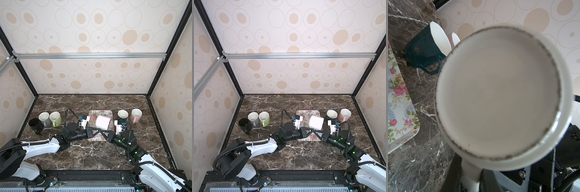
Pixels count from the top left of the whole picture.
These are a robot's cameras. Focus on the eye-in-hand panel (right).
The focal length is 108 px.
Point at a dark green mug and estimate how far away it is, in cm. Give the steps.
Pixel: (424, 50)
Endpoints: (417, 67), (440, 26)
Size in the image = √((440 - 417)² + (67 - 26)²) = 47 px
Real size ≈ 12.2 cm
Depth = focal length × real size / size in the image = 108 × 12.2 / 47 = 28.0 cm
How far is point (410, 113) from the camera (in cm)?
25.6
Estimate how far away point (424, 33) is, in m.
0.249
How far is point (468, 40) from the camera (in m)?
0.061
